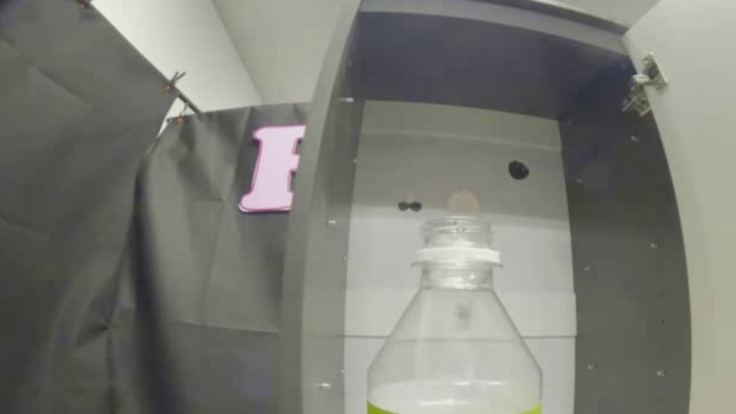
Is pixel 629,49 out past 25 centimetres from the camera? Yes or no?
Yes
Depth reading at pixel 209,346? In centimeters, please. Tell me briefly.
Looks like 79.7 centimetres.
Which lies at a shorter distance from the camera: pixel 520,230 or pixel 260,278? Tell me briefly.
Should be pixel 520,230.
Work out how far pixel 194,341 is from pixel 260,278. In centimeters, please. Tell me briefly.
Straight line: 23.9 centimetres.
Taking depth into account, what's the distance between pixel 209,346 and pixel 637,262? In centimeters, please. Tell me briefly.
Straight line: 86.6 centimetres.
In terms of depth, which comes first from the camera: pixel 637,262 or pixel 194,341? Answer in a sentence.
Pixel 637,262 is in front.
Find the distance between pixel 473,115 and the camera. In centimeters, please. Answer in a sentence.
I'd estimate 69.9 centimetres.
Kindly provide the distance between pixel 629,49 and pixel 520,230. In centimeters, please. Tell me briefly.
37.6 centimetres or so.
